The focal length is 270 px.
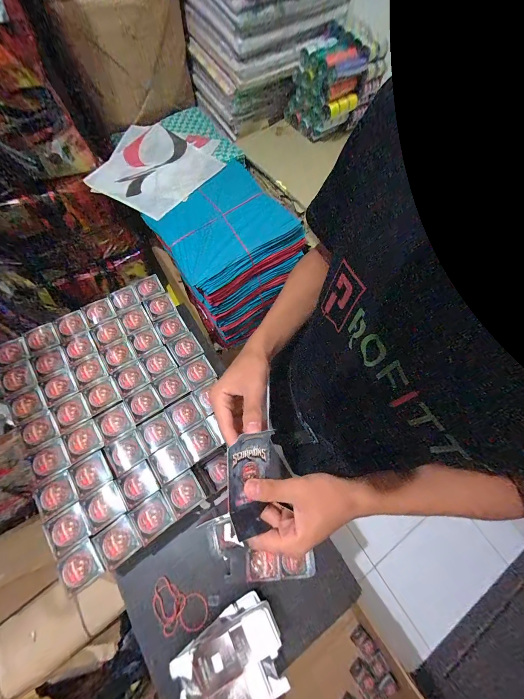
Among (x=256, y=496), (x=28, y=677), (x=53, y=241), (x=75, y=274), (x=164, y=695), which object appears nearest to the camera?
(x=256, y=496)

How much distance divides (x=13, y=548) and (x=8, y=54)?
1320 mm

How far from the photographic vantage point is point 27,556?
81.5 centimetres

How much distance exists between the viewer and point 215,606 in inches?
20.29

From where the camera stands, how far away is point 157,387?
0.540 metres

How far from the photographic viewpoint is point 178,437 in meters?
0.509

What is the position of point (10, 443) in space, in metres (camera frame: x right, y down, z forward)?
(-0.608, 0.226, 0.652)

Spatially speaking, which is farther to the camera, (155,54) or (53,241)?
(53,241)

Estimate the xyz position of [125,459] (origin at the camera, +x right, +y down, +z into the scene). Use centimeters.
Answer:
(-24.5, 19.8, 48.4)

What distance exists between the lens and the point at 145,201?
0.834m

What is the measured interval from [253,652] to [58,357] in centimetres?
63.8

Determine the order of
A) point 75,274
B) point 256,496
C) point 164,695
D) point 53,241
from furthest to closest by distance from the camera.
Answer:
1. point 75,274
2. point 53,241
3. point 164,695
4. point 256,496

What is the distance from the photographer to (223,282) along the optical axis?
0.766 m

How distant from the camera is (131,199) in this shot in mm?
839

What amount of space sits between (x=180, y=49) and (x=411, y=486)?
1421mm

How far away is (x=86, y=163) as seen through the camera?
0.851 m

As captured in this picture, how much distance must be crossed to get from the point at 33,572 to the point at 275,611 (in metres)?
0.769

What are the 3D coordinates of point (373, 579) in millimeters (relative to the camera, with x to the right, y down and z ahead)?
(492, 1015, 1193)

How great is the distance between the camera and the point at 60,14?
0.650 meters

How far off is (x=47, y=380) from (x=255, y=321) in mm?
689

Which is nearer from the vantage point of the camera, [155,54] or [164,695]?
[164,695]

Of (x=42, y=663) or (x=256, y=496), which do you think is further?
(x=42, y=663)

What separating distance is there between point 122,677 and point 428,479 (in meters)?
1.188
